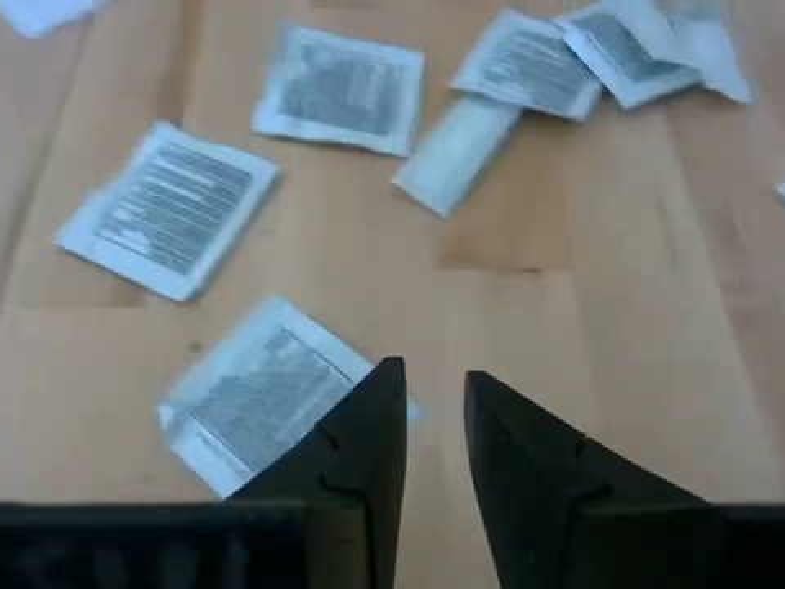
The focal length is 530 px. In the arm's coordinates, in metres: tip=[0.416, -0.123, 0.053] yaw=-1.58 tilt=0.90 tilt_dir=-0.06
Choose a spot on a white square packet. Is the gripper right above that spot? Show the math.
White square packet: pixel (344, 82)
Where the gripper would land: (414, 440)
Error right in the image ≈ -0.023 m
Error up in the image ≈ 0.127 m
Image right, in the arm's axes = (cos(yaw), sin(yaw)) = (cos(-1.58), sin(-1.58)) = (-0.009, -1.000)
Image up, in the arm's axes = (-sin(yaw), cos(yaw)) = (1.000, -0.009)
Move = error right × image right + error up × image up = -0.023 × (-0.009, -1.000) + 0.127 × (1.000, -0.009) = (0.127, 0.022) m
New position = tip + move = (0.416, -0.123) + (0.127, 0.022) = (0.543, -0.101) m
Length of the move = √(0.127² + 0.022²) = 0.129 m
Lined up (within 0.02 m)? 0.129 ≥ 0.02, so no
